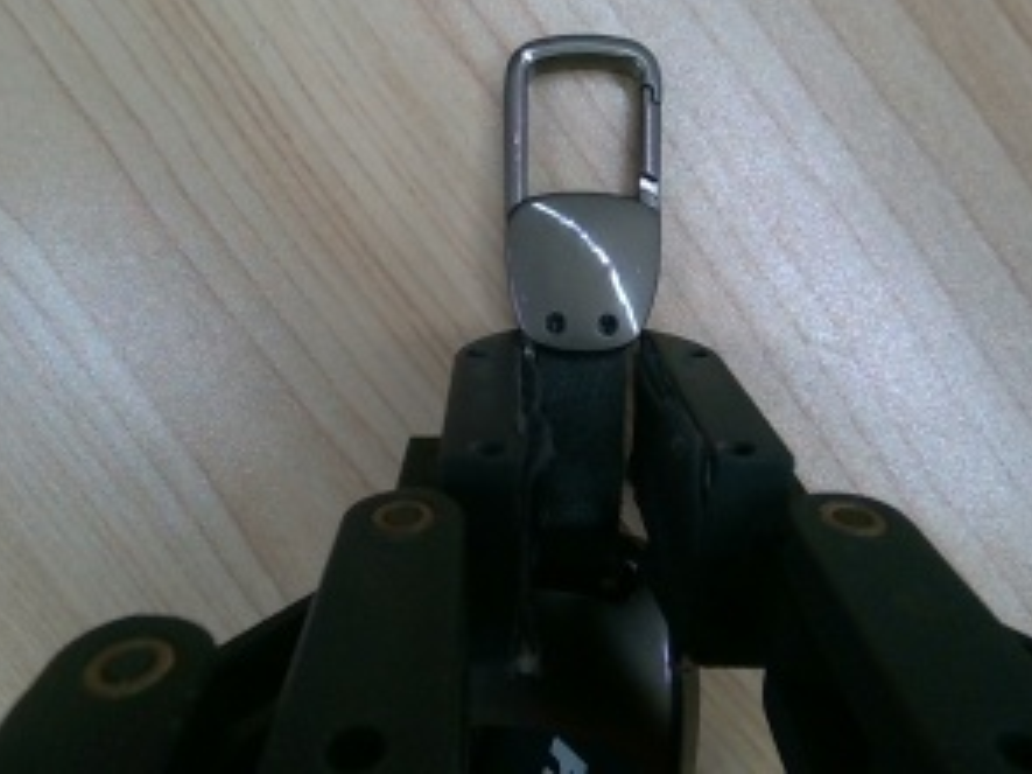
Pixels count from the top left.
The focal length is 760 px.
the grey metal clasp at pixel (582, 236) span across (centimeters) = 2.1
